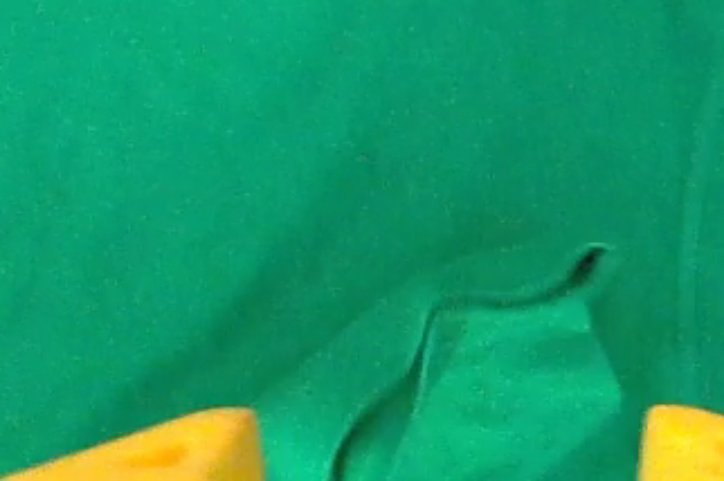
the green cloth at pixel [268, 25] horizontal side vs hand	left
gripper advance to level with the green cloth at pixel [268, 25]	6.9 in
